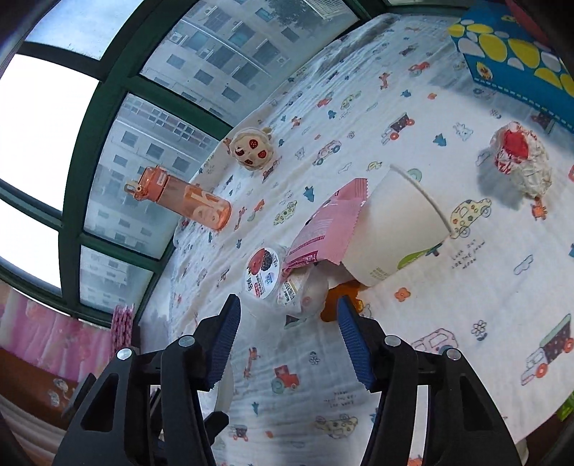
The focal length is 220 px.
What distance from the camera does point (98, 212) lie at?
22.98 inches

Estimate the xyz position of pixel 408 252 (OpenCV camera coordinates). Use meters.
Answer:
(0.089, 0.006, 0.143)

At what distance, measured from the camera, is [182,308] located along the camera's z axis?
0.519m

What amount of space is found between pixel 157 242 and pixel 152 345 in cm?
42.3

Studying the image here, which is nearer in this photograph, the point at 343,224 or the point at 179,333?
the point at 343,224

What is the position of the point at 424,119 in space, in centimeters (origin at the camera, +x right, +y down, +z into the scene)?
(16.6, -15.0, 19.5)

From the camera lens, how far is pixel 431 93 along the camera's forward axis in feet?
0.630

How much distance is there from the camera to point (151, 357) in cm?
7.0

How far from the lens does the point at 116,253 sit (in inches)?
27.28

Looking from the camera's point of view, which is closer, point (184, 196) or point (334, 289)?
point (334, 289)

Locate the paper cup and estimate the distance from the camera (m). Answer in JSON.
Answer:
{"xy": [394, 229], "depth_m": 0.142}

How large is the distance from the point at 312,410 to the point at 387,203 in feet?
0.688

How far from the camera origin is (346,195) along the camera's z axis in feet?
0.572

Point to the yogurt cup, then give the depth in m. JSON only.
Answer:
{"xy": [261, 274], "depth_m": 0.292}

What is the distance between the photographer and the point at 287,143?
40.4 cm

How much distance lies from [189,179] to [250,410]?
66.3 cm

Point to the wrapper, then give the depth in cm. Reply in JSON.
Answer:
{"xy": [326, 225], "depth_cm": 16.5}

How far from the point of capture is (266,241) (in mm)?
340

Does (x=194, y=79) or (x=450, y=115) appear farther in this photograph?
(x=194, y=79)

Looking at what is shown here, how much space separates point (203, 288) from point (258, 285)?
212mm
